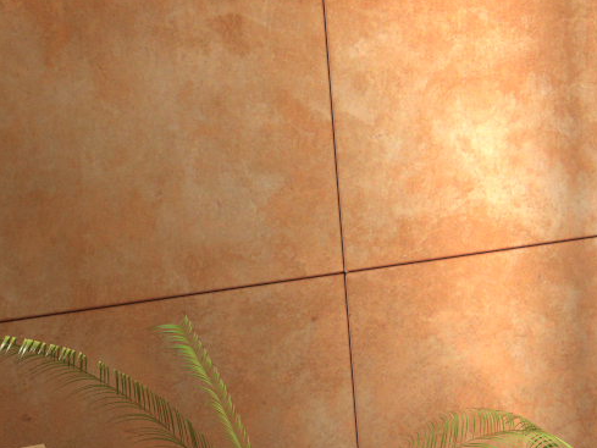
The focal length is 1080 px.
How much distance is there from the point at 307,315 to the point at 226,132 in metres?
0.48

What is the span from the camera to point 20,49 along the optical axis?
2301 mm

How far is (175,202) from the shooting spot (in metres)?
2.44

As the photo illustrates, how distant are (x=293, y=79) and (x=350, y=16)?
8.1 inches

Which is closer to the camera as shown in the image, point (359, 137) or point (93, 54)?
point (93, 54)

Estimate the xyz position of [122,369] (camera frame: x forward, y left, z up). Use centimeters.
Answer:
(243, 40, -33)

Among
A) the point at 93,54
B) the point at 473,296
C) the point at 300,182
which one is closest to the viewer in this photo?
the point at 93,54

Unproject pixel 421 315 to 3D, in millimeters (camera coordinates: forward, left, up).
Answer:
(2680, -307, -228)

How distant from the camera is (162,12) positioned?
2399 mm

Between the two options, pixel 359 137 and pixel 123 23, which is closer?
pixel 123 23

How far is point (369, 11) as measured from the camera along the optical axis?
2564 mm

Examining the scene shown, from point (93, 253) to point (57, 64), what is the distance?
0.41 metres

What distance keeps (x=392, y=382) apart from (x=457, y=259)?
35 centimetres

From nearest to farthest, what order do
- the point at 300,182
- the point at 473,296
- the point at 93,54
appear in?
1. the point at 93,54
2. the point at 300,182
3. the point at 473,296

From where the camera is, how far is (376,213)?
261 centimetres

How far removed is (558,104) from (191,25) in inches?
38.2

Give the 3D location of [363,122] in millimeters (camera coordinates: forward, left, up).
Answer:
(2582, -154, 240)

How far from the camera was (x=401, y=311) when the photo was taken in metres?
2.66

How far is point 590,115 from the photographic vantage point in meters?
2.80

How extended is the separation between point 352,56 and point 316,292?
0.56 metres

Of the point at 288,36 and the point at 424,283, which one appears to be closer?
the point at 288,36

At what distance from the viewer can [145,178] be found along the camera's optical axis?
7.92 feet

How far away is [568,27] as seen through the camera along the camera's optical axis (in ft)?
9.02
